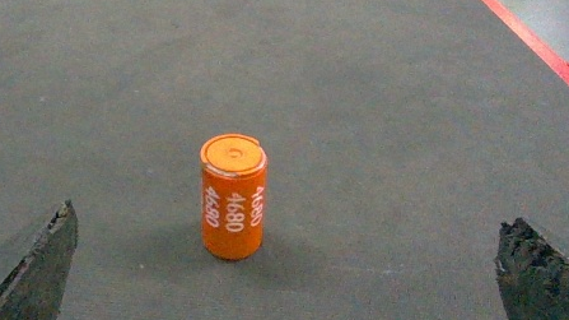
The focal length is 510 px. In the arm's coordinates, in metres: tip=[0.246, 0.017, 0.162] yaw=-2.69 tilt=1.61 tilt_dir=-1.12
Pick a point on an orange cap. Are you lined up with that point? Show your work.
Orange cap: at (234, 195)
Spot straight below the gripper: below the picture
Error right in the picture ≈ -0.004 m
Error up in the picture ≈ 0.187 m
Picture right, in the arm's axes = (cos(yaw), sin(yaw)) = (cos(-2.69), sin(-2.69)) = (-0.900, -0.436)
Picture up, in the arm's axes = (-sin(yaw), cos(yaw)) = (0.436, -0.900)
Move = error right · picture right + error up · picture up = -0.004 · (-0.900, -0.436) + 0.187 · (0.436, -0.900) = (0.085, -0.167) m
Target = tip + move = (0.246, 0.017) + (0.085, -0.167) = (0.331, -0.150) m
Length of the move = √(0.085² + (-0.167)²) = 0.187 m
Lined up (within 0.02 m)? 0.187 ≥ 0.02, so no
